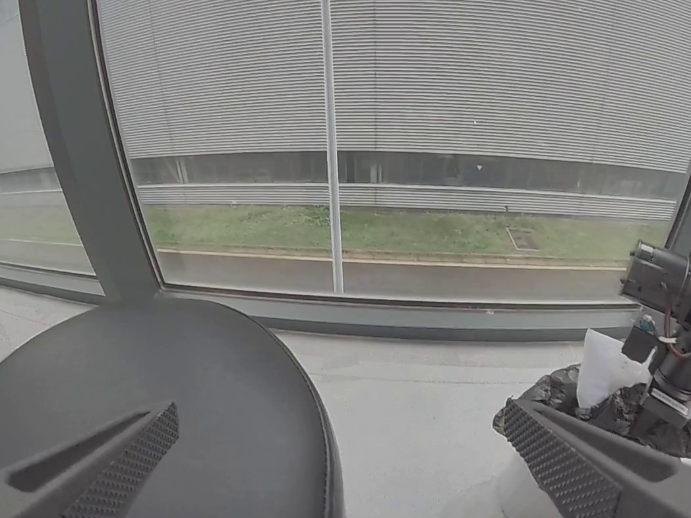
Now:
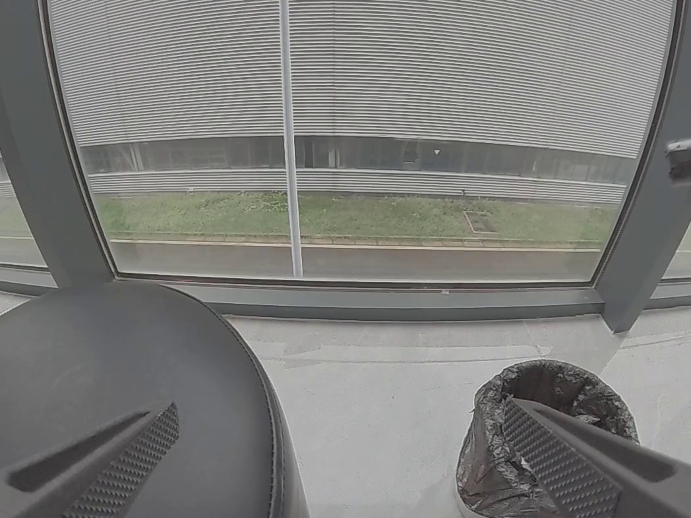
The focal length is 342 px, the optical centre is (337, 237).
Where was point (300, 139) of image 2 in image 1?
[342, 154]
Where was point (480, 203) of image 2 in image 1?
[524, 220]
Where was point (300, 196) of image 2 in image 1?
[342, 211]
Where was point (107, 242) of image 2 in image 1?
[154, 251]
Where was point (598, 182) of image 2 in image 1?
[645, 198]
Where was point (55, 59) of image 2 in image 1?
[103, 75]
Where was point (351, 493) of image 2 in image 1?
[385, 512]
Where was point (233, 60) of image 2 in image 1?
[277, 77]
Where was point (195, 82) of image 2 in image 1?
[240, 99]
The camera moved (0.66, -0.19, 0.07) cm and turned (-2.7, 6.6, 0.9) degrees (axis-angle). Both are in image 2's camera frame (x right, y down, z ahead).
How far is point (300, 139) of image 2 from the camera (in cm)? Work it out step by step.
Same point in image 1: (342, 154)
Lens distortion: small
Corrected for the turn = (342, 154) rotated by (2.7, -6.6, -0.9) degrees = (301, 136)
Shift in y = 136 - 139 = -3 px, too small to triangulate
Depth by eye: about 70.8 cm
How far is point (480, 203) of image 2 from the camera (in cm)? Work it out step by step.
Same point in image 1: (524, 220)
Lens distortion: too large to triangulate
Depth by eye: about 77.4 cm
